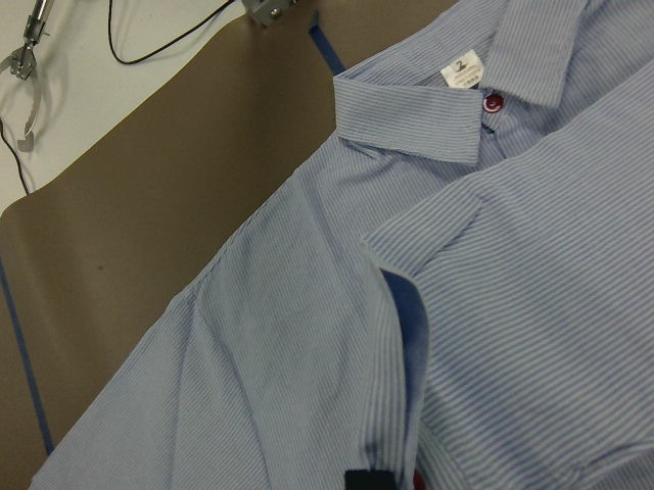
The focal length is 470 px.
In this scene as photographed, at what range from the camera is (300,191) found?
36.3cm

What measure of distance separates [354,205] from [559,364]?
0.174 m

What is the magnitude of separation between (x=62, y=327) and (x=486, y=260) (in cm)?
38.8

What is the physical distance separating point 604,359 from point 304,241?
0.208 metres

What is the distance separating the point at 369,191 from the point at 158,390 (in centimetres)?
23.6

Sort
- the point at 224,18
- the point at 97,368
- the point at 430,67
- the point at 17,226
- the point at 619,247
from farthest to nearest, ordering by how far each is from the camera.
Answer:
the point at 224,18
the point at 17,226
the point at 97,368
the point at 430,67
the point at 619,247

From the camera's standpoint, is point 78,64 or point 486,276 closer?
point 486,276

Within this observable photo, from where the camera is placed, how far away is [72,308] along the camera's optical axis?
440 mm

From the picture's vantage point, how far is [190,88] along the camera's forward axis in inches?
16.58

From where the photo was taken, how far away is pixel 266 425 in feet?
1.136

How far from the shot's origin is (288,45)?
1.268ft

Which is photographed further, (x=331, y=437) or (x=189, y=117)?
(x=189, y=117)

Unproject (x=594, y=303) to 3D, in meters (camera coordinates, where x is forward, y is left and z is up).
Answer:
(0.232, -0.131, -0.030)

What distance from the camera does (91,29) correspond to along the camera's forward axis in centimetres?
64.4

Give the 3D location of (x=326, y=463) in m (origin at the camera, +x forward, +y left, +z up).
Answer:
(0.318, 0.001, -0.148)

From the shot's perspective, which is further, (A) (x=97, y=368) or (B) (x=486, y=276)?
(A) (x=97, y=368)

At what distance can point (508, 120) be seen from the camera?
30.6 cm

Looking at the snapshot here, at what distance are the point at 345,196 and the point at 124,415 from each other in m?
0.263

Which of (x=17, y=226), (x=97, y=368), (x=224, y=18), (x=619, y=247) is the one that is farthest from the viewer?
(x=224, y=18)

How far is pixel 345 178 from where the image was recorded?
34.8cm

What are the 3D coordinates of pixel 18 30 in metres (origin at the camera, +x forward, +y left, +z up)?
(0.696, 0.459, 0.317)

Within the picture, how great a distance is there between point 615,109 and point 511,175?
0.072 meters

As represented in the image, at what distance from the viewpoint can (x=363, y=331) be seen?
0.327 metres
